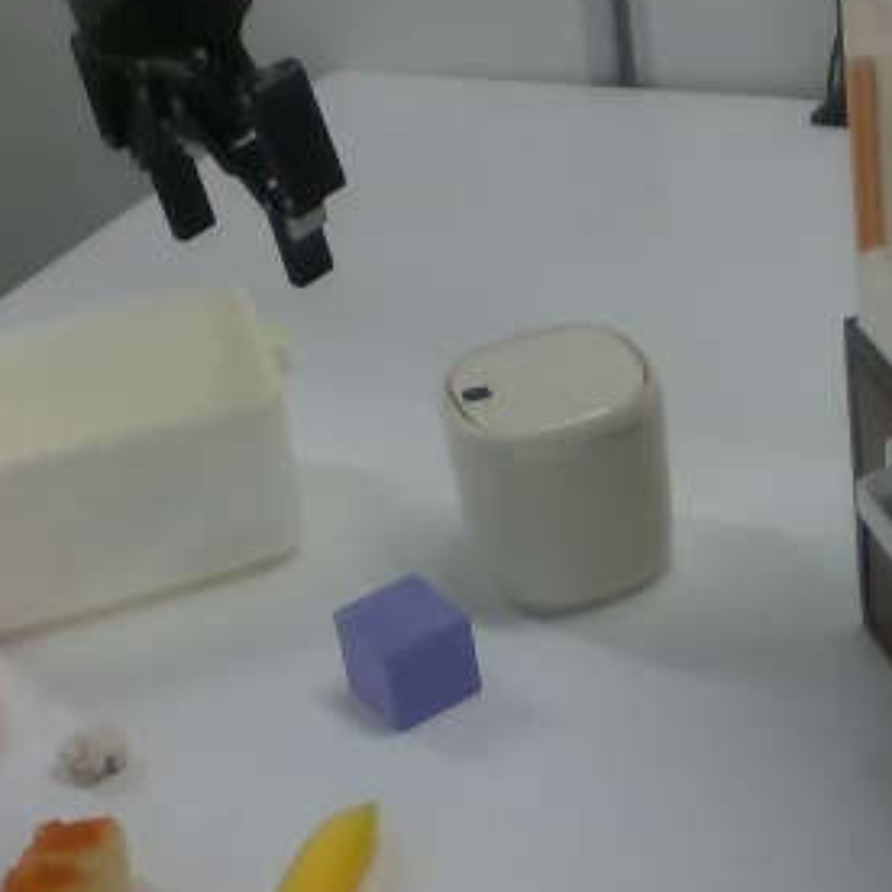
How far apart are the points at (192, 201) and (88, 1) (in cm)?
14.1
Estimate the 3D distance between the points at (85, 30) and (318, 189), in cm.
11.6
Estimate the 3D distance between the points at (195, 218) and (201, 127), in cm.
10.0
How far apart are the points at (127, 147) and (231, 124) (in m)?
0.099
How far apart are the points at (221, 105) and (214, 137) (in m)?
0.015
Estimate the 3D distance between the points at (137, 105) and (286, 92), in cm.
9.0
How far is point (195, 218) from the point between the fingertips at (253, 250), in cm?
4.4
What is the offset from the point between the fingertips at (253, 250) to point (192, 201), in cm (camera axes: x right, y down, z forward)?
-3.2, -2.6, 2.0
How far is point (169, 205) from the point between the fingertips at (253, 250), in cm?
4.9
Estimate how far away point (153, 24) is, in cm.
80.2
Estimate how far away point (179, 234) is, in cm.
92.9
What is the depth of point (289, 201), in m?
0.829
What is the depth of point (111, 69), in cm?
88.8
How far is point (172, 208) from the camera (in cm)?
92.2
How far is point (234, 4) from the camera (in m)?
0.818
